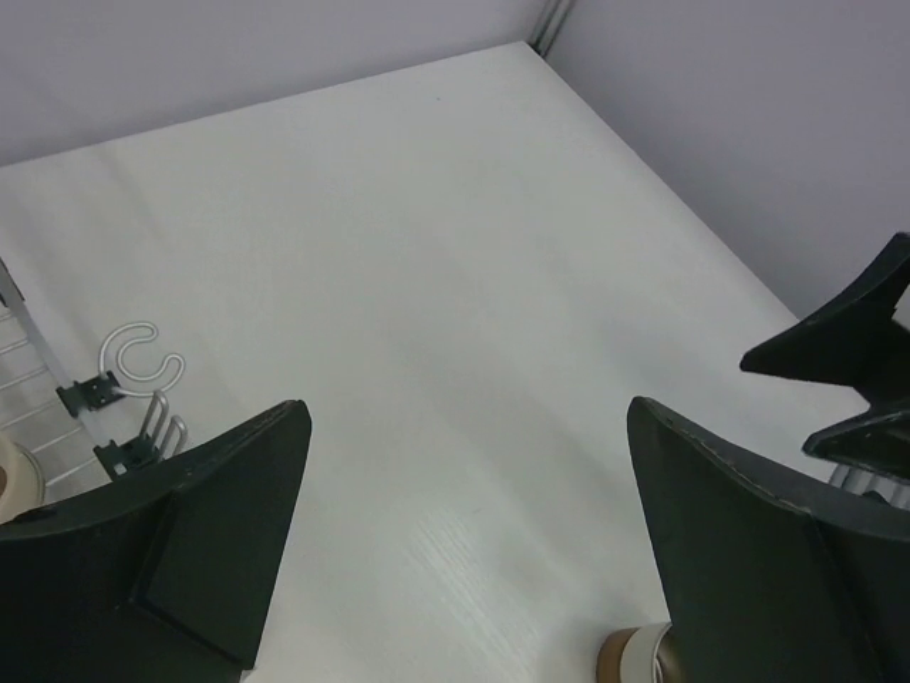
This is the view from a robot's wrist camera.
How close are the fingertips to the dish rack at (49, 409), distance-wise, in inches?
The fingertips are 14.7 in from the dish rack at (49, 409).
